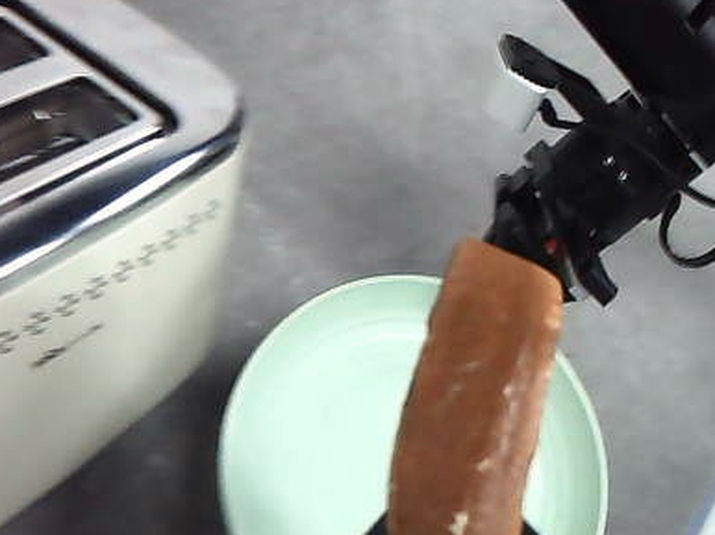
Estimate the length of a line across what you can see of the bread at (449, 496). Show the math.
Actual span ≈ 1.5 cm
Edges: (390, 485), (521, 511)
Span in the image = √((521 - 390)² + (511 - 485)²) = 134 px
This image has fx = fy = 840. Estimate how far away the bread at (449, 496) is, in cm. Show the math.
Depth = focal length · actual span / span in the image = 840 · 1.5 / 134 = 9.4 cm
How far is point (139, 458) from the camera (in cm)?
45.3
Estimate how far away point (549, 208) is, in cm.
45.0
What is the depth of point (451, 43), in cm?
84.3
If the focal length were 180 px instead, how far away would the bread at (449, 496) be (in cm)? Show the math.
Depth = focal length · actual span / span in the image = 180 · 1.5 / 134 = 2.0 cm
